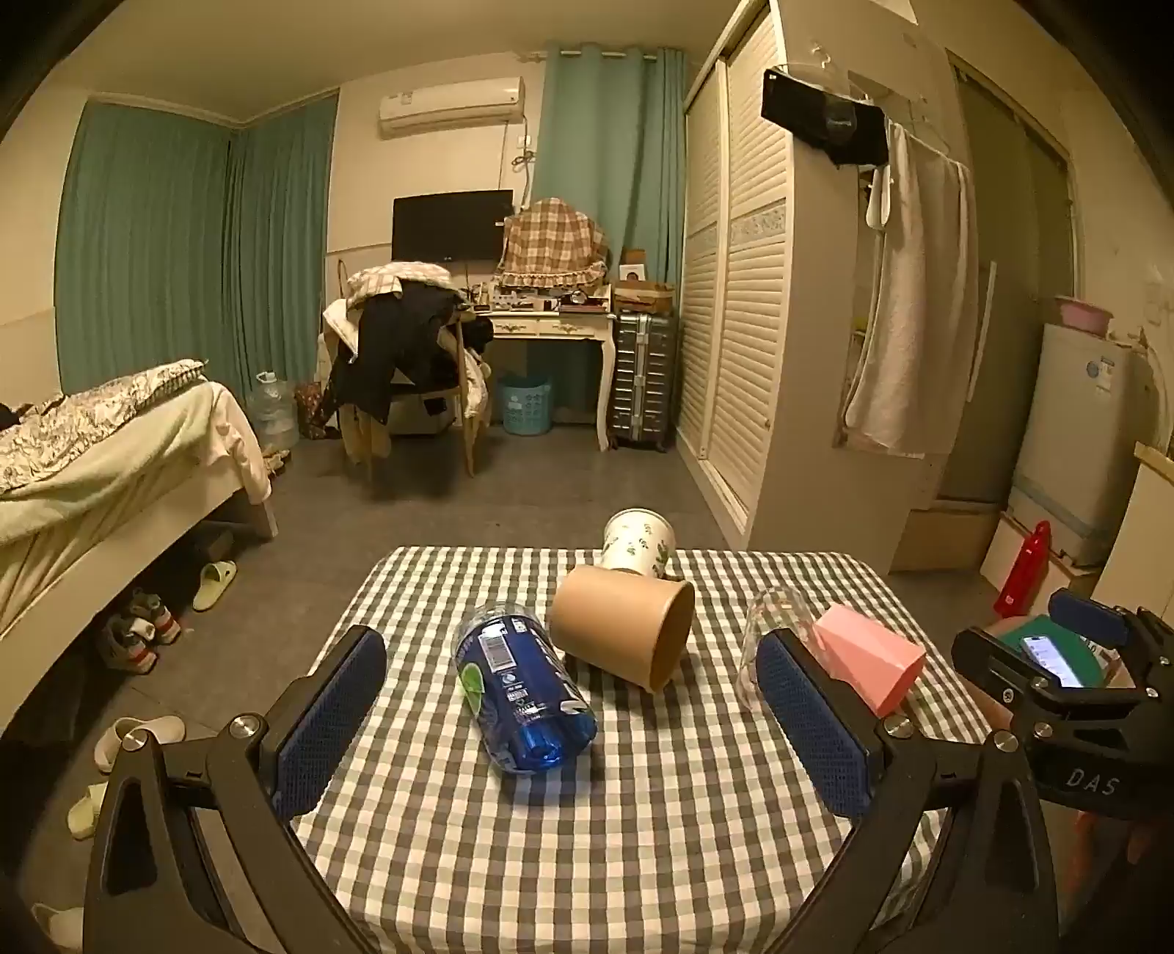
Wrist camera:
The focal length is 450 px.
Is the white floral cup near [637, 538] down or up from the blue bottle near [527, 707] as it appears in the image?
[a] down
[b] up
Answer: b
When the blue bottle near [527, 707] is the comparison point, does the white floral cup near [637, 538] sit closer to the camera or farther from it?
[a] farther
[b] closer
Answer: a
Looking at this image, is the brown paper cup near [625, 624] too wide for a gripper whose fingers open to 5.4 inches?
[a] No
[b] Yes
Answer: a
